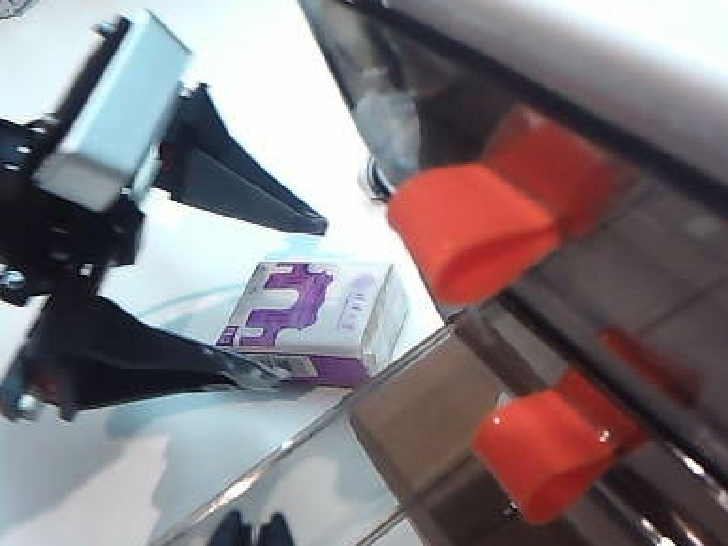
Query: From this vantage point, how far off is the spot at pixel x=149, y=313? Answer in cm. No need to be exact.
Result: 46 centimetres
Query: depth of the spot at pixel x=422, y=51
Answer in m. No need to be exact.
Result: 0.10 metres
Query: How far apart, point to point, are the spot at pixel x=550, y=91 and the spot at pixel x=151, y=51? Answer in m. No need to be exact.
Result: 0.22 metres
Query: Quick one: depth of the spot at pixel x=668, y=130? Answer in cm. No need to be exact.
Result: 7 centimetres
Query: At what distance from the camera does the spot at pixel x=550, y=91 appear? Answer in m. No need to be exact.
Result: 0.08 metres
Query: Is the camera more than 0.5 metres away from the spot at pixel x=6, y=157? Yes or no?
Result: no
